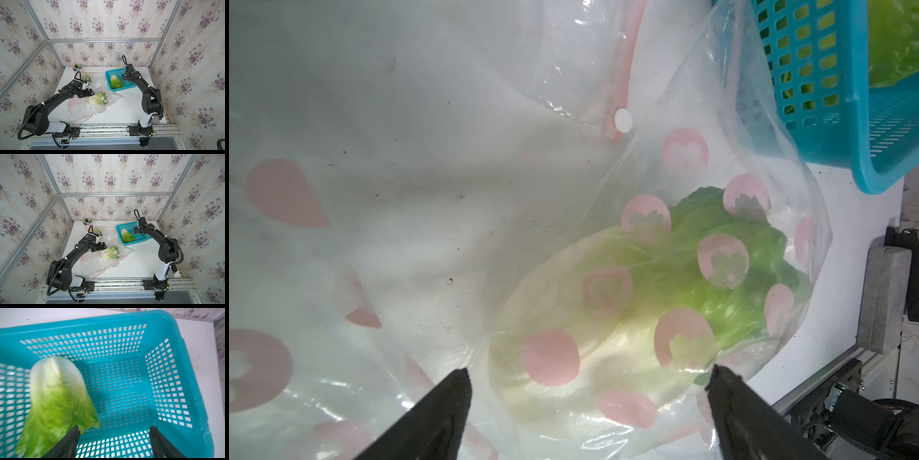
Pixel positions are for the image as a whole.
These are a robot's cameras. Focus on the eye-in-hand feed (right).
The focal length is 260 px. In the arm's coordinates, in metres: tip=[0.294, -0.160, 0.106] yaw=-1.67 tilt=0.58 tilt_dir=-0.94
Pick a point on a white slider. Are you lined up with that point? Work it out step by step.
White slider: at (624, 120)
Spot straight below the gripper: (574, 357)
Offset right in the picture ~ 0.068 m
Offset up in the picture ~ 0.116 m
Picture right, in the arm's axes = (cos(yaw), sin(yaw)) = (cos(-1.67), sin(-1.67)) = (-0.099, -0.995)
Picture up, in the arm's axes = (-sin(yaw), cos(yaw)) = (0.995, -0.099)
Move = offset right * picture right + offset up * picture up = 0.068 * (-0.099, -0.995) + 0.116 * (0.995, -0.099) = (0.109, -0.079) m
Target = tip + move = (0.294, -0.160) + (0.109, -0.079) = (0.403, -0.239) m
Distance to move = sqrt(0.109**2 + (-0.079)**2) = 0.135 m
Lined up (within 0.02 m)? 0.135 >= 0.02, so no
